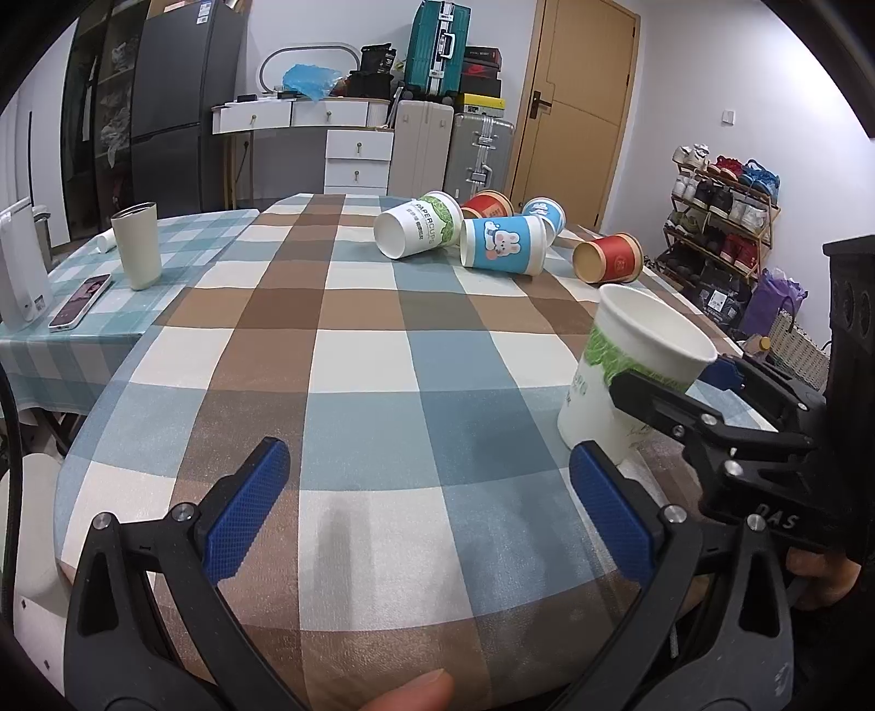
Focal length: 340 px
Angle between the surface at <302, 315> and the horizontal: 0°
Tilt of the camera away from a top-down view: 53°
